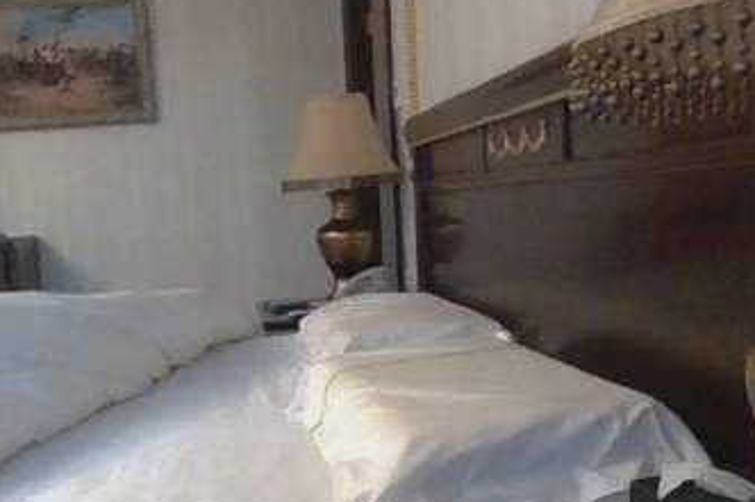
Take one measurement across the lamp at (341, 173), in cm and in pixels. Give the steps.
Real size ≈ 55.8 cm
Edge pixels: (320, 252), (363, 96)
Size in pixels = √((363 − 320)² + (252 − 96)²) = 162 px
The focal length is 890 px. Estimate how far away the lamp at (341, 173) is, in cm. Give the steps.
Depth = focal length × real size ÷ size in pixels = 890 × 55.8 ÷ 162 = 306.6 cm
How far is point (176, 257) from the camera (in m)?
4.358
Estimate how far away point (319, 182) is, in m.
3.040
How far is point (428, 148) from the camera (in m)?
2.532
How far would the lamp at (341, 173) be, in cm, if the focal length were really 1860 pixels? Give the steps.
Depth = focal length × real size ÷ size in pixels = 1860 × 55.8 ÷ 162 = 640.7 cm
